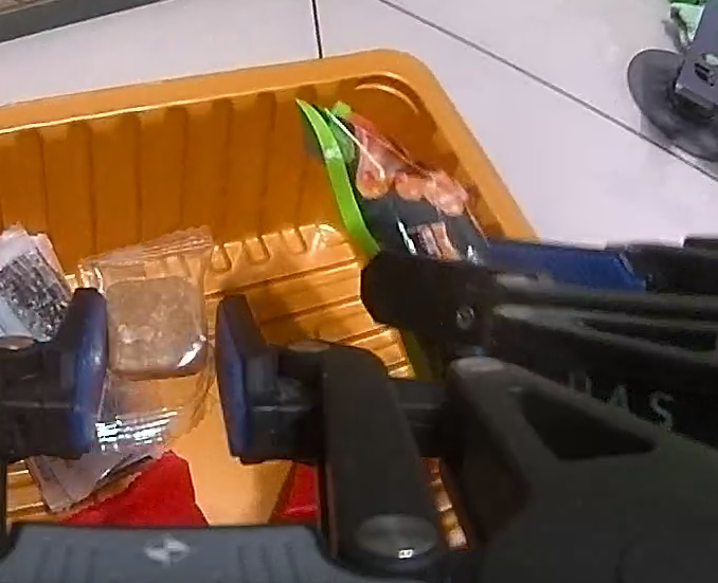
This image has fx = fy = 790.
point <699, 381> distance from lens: 10.8 centimetres
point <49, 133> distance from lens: 22.7 centimetres
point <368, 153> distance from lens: 20.7 centimetres
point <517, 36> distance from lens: 42.9 centimetres
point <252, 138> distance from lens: 27.1 centimetres
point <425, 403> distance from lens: 10.5 centimetres
